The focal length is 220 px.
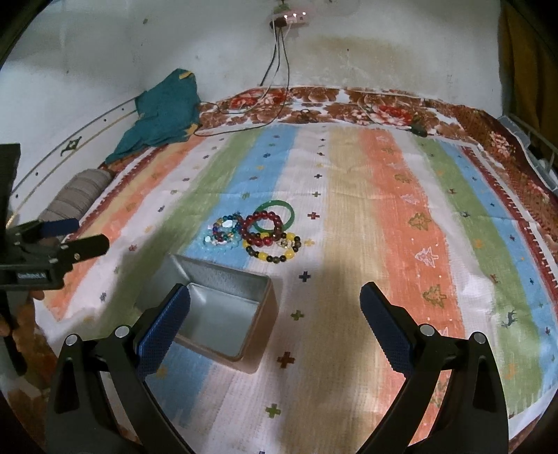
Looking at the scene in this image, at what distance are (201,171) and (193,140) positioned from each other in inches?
11.67

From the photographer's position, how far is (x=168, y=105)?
0.824 metres

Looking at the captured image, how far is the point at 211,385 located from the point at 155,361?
0.167 metres

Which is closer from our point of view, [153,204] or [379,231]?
[379,231]

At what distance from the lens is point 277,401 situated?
162 mm

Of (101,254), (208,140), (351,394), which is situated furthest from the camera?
(208,140)

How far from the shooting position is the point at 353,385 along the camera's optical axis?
6.53 inches

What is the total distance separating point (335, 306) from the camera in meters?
0.240

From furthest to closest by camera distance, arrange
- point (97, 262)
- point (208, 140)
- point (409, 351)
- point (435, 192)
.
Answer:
point (208, 140) → point (435, 192) → point (97, 262) → point (409, 351)

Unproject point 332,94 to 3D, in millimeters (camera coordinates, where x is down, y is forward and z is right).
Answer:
(-583, 783, 232)

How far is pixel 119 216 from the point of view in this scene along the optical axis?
0.440m

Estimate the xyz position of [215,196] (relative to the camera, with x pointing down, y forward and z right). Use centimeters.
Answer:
(-6.8, 44.1, -13.4)

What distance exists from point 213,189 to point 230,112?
1.959ft

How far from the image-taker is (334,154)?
0.506m

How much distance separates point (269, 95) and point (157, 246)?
87.3 cm

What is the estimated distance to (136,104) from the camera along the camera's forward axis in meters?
0.927

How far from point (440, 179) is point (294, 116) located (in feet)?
1.864

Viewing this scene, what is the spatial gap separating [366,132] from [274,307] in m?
0.605

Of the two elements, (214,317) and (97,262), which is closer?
(214,317)

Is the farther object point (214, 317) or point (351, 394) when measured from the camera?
point (214, 317)

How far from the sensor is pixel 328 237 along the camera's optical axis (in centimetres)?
31.9

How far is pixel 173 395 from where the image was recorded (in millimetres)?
162

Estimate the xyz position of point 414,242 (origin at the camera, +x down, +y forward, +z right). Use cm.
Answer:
(2.3, 29.0, 21.4)
